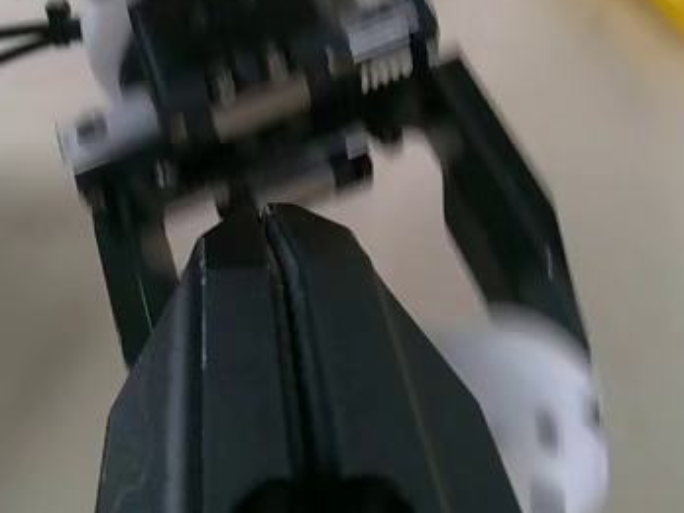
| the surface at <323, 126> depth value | 0.154 metres |
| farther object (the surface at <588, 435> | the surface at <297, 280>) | the surface at <588, 435> |
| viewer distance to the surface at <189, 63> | 0.138 metres |
